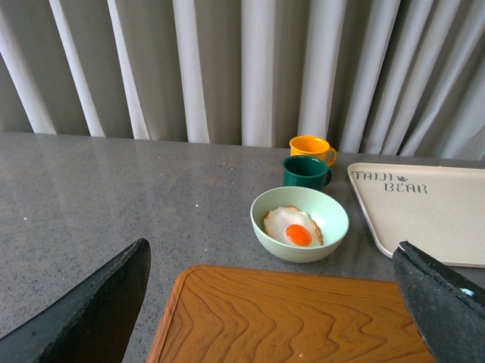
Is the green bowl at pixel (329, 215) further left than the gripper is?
nope
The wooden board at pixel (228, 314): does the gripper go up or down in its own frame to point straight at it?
down
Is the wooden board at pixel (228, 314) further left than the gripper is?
yep
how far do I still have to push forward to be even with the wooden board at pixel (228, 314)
approximately 13.2 centimetres
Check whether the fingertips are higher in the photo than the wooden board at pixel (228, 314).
yep
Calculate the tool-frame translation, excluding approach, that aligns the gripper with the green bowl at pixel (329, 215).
right by 11.6 centimetres / down by 18.2 centimetres
